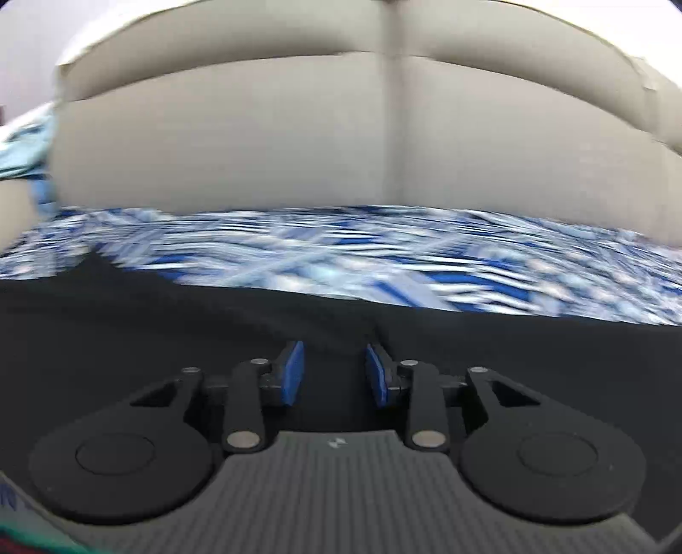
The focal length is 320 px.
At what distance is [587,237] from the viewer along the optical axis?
1.274 feet

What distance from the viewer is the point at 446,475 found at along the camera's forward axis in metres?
0.04

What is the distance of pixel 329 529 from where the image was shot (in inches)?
1.38

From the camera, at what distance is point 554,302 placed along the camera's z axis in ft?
0.75

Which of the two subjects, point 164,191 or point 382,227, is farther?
point 164,191

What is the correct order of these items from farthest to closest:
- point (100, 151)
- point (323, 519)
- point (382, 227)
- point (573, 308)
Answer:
1. point (100, 151)
2. point (382, 227)
3. point (573, 308)
4. point (323, 519)

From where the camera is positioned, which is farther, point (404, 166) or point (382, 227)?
point (404, 166)

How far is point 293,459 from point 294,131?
1.503 ft

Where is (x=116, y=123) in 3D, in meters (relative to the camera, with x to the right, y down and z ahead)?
(-0.411, -0.278, 0.427)

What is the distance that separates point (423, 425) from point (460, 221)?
0.40 m

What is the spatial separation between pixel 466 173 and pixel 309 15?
37.5cm

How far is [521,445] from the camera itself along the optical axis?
1.94 inches

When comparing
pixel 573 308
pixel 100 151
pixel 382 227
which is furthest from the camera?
pixel 100 151

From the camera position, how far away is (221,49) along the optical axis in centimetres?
40.8

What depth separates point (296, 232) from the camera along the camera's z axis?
0.36 m

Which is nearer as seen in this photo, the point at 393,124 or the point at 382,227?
the point at 382,227

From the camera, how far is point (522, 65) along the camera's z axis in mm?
400

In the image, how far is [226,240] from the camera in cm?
32.6

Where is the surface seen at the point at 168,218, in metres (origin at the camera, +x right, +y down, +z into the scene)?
(-0.276, -0.090, 0.453)

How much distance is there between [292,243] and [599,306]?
0.32m

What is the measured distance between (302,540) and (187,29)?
2.120 feet

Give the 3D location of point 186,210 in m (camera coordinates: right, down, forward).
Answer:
(-0.247, -0.104, 0.465)

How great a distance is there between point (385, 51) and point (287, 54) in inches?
6.66
